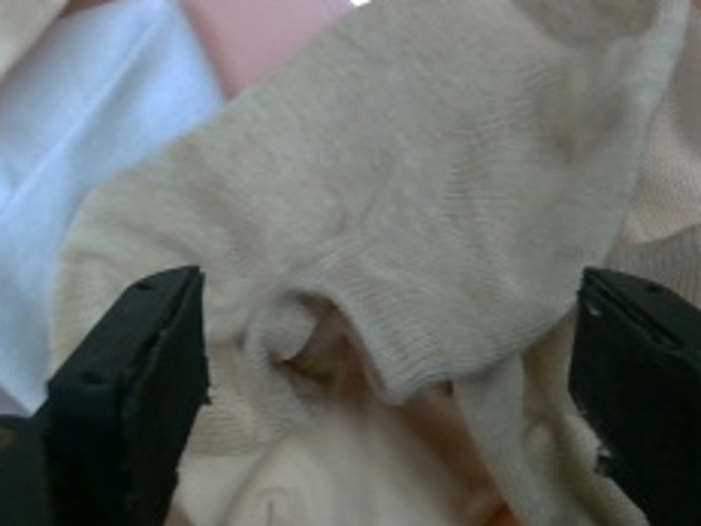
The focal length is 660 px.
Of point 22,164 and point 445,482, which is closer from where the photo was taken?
point 22,164

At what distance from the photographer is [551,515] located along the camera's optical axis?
0.119 metres

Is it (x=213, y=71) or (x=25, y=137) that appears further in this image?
(x=213, y=71)

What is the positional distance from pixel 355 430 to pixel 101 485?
99 millimetres

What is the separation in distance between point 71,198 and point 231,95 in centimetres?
4.9

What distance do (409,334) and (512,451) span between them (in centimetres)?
2.8

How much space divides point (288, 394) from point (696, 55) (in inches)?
4.62

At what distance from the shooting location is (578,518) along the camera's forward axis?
119 mm

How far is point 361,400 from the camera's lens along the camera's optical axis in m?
0.160

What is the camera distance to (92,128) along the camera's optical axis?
0.142m

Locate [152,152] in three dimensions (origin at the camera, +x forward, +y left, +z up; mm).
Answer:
(148, 45, 25)

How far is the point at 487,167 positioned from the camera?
13.8 centimetres

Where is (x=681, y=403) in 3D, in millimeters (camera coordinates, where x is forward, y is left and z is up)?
(73, -36, -16)

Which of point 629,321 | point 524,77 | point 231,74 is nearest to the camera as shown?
point 629,321

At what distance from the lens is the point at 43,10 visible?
13.6 cm

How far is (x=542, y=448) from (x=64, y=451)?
0.086m

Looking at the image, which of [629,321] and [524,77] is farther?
[524,77]

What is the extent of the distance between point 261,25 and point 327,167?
0.052 m

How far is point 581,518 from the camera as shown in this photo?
11.8 cm

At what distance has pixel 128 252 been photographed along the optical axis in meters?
0.129

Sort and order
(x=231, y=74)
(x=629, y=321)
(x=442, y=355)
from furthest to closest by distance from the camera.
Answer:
(x=231, y=74), (x=442, y=355), (x=629, y=321)

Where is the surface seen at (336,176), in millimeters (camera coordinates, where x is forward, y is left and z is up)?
(141, 3, 18)

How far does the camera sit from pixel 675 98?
0.152 meters
